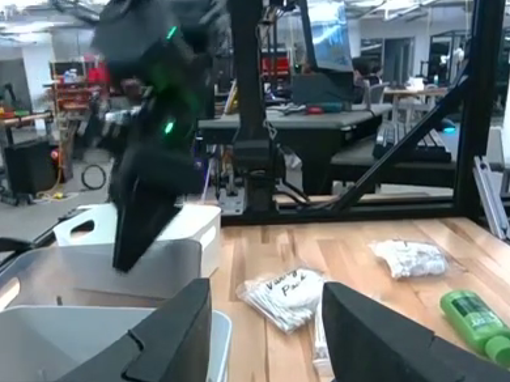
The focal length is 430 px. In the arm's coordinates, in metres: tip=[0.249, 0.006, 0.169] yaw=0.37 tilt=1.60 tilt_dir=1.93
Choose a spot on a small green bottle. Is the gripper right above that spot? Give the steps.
Small green bottle: pixel (476, 322)
Spot straight below the gripper: below the image
Offset right in the image ≈ 0.204 m
Offset up in the image ≈ 0.231 m
Image right, in the arm's axes = (cos(yaw), sin(yaw)) = (cos(0.37), sin(0.37)) = (0.932, 0.362)
Image up, in the arm's axes = (-sin(yaw), cos(yaw)) = (-0.362, 0.932)
Move = offset right × image right + offset up × image up = 0.204 × (0.932, 0.362) + 0.231 × (-0.362, 0.932) = (0.107, 0.289) m
Target = tip + move = (0.249, 0.006) + (0.107, 0.289) = (0.356, 0.295) m
Distance to move = √(0.107² + 0.289²) = 0.308 m
Lined up (within 0.02 m)? 0.308 ≥ 0.02, so no
